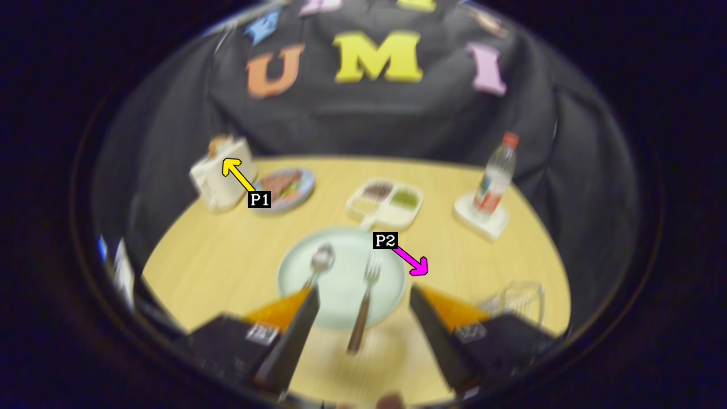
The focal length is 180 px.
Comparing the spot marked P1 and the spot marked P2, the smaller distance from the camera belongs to the spot marked P2.
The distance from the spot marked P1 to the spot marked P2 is 555 mm.
